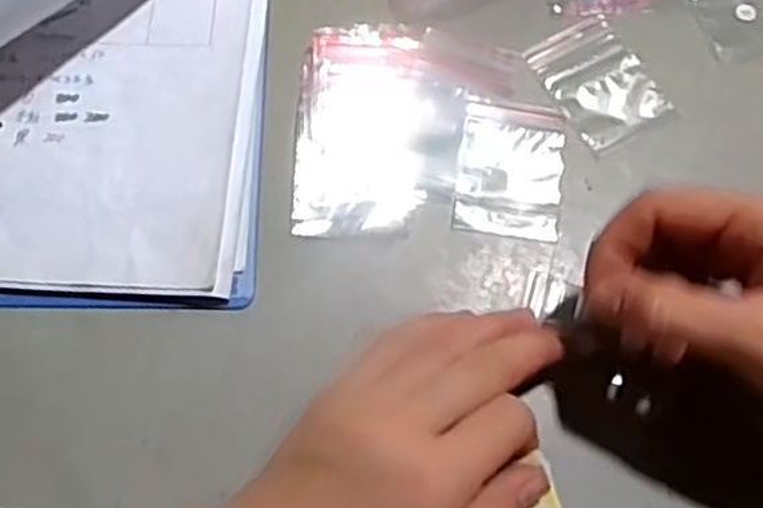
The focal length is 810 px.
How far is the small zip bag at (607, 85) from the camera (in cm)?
41.1
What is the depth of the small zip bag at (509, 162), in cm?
39.9
